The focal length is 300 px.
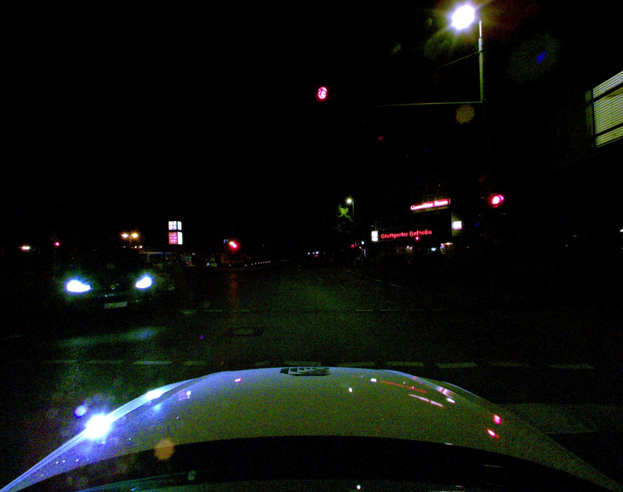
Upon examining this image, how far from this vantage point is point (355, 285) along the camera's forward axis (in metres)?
14.7

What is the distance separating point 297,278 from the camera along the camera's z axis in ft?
68.7

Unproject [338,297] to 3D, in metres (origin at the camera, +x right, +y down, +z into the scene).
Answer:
(0.97, 1.80, 10.70)

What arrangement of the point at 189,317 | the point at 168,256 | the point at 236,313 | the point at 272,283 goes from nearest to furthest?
the point at 189,317
the point at 236,313
the point at 272,283
the point at 168,256

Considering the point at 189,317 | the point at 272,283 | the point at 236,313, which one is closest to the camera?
the point at 189,317

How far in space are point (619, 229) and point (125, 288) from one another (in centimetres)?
1997

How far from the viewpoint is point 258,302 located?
9.89 m

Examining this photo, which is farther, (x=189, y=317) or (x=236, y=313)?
(x=236, y=313)

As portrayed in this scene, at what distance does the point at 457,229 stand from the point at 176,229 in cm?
2987

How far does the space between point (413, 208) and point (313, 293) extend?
2830 cm

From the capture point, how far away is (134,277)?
796cm

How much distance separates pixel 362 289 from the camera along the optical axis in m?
13.1

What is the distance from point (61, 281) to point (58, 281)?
0.68ft

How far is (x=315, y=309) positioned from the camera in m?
8.30

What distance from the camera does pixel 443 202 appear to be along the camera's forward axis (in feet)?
112

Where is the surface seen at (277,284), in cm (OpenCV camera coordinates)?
(-178, 202, 1578)

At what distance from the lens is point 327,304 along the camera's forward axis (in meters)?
9.16

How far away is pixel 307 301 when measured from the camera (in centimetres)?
987

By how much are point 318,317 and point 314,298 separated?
3405 millimetres

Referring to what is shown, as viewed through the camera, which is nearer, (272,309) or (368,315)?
(368,315)

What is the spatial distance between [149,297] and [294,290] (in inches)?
238

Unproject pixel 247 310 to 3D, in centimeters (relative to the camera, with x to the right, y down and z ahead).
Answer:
(-177, 178, 832)
